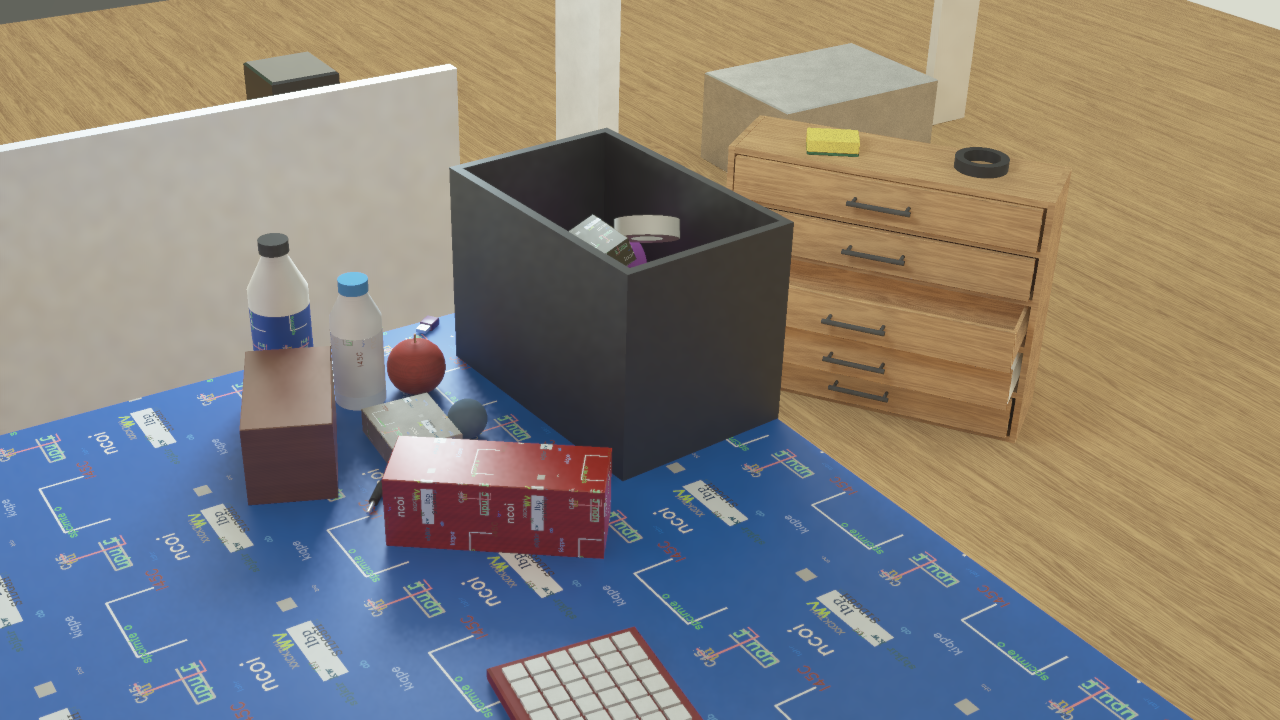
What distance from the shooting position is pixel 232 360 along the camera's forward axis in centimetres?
204.1

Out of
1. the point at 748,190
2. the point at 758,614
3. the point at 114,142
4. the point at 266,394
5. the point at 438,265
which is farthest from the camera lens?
the point at 748,190

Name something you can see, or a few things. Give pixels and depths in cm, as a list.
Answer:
- bottle (357,345): 156.3 cm

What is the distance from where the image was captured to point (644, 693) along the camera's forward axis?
1.214 metres

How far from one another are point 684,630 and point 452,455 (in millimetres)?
265

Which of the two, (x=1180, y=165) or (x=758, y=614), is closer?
(x=758, y=614)

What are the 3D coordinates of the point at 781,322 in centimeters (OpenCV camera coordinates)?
(14.0, -3.7, 154.8)

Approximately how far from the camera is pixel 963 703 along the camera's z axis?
1.238 m

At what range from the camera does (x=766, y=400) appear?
1.584m

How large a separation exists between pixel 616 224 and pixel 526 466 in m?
0.309

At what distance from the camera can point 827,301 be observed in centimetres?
317.6

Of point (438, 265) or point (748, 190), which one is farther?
point (748, 190)

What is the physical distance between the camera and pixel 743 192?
326.5 cm

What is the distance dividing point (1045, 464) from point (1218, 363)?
670mm

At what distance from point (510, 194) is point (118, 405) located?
0.455 metres

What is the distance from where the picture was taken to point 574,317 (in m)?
1.484

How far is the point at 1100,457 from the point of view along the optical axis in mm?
3257

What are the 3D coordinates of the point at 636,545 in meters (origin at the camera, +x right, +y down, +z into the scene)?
(-0.003, 0.167, 1.410)
